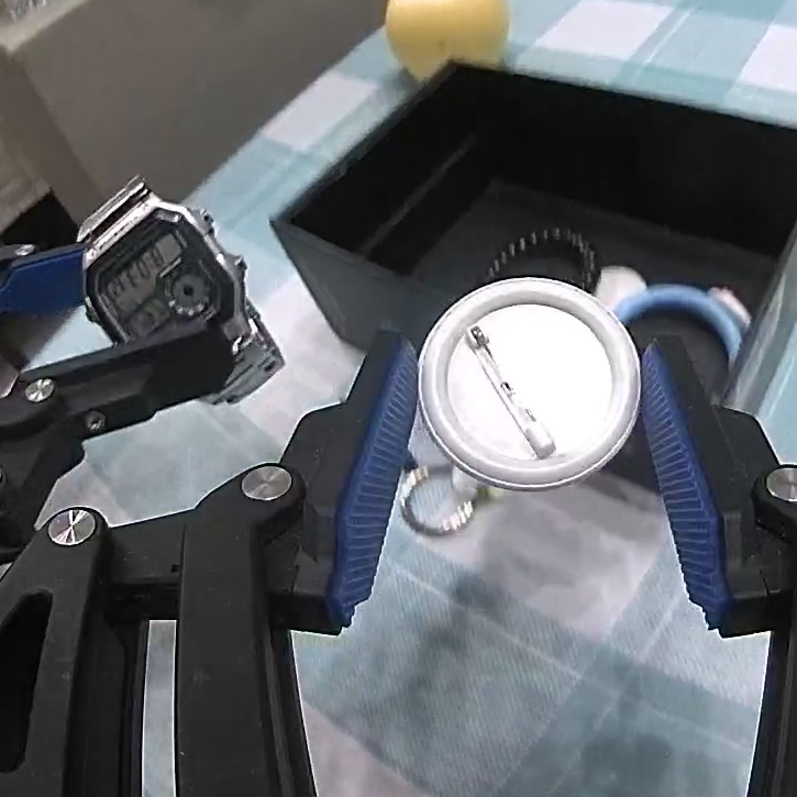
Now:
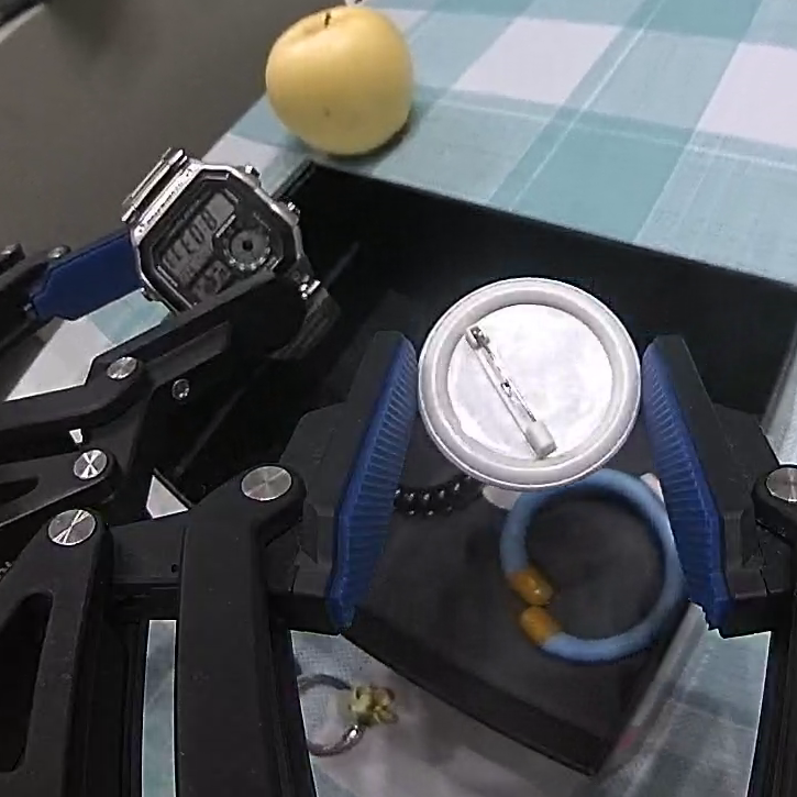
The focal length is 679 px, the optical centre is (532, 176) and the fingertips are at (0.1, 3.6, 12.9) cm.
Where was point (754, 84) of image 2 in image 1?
[782, 51]
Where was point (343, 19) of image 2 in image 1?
out of view
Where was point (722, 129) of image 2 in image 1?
[757, 80]
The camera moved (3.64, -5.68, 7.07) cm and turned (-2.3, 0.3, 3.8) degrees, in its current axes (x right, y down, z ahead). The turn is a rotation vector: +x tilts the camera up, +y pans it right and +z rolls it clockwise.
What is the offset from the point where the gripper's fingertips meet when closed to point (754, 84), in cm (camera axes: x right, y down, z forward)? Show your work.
In image 1: (782, 51)
Lens distortion: too large to triangulate
Depth by eye ~ 32.0 cm
Right of the camera ~ 11.0 cm
Down from the camera ~ -4.6 cm
Offset = (right, down, depth) - fingertips = (11.0, -4.6, 32.0) - (0.1, 3.6, 12.9) = (10.9, -8.2, 19.1) cm
Between the fingers? no
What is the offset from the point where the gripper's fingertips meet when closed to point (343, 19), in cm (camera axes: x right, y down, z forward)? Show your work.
In image 1: out of view, so can't triangulate
Depth by eye ~ 31.7 cm
Right of the camera ~ -9.3 cm
Down from the camera ~ -7.7 cm
Offset = (right, down, depth) - fingertips = (-9.3, -7.7, 31.7) - (0.1, 3.6, 12.9) = (-9.4, -11.3, 18.8) cm
Between the fingers? no
